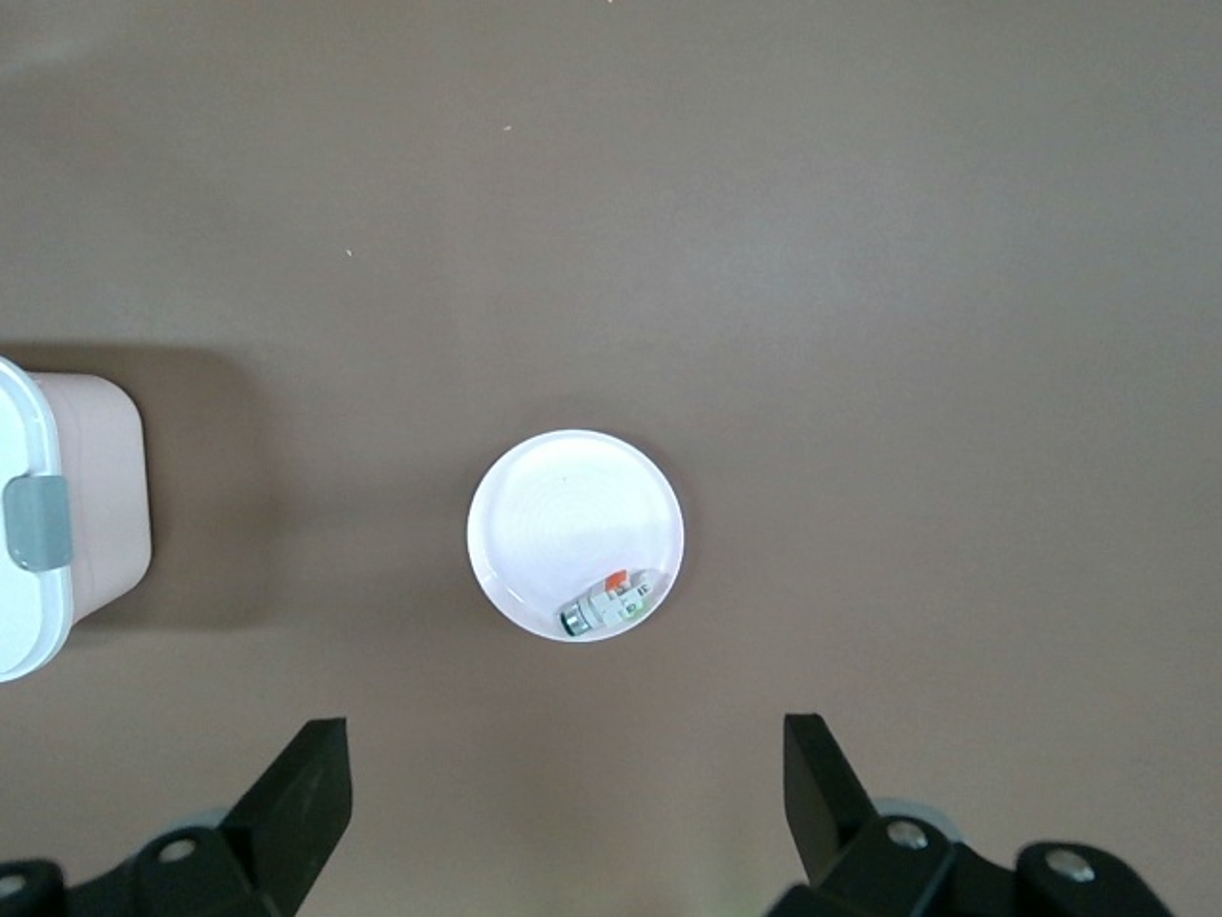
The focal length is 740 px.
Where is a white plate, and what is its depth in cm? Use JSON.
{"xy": [575, 507], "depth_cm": 63.4}
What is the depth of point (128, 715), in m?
0.683
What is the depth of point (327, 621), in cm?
66.2
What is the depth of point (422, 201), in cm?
60.8
